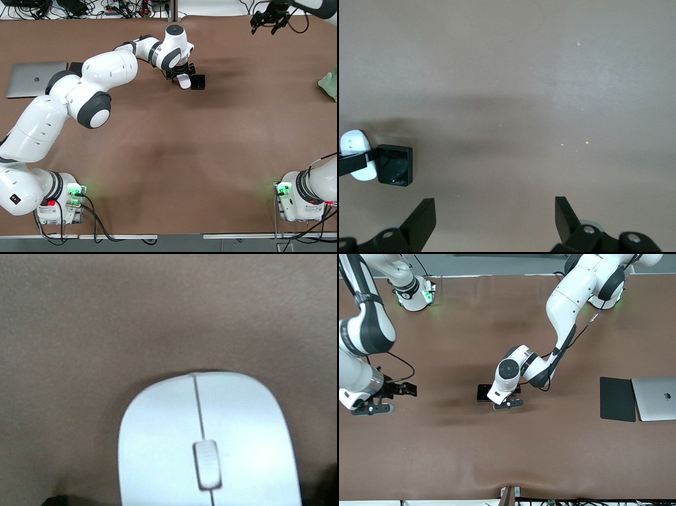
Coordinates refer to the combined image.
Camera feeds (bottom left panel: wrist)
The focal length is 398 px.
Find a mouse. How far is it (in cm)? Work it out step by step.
Location: (207, 500)
Edge pixels: (121, 503), (298, 487)
Size in pixels = √((298 - 121)² + (503 - 487)²) = 178 px
Actual size ≈ 5.6 cm
Depth = focal length · actual size / size in pixels = 398 · 5.6 / 178 = 12.5 cm
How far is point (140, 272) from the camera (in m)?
0.129
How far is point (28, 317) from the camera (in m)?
0.129
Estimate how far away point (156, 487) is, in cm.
12.3
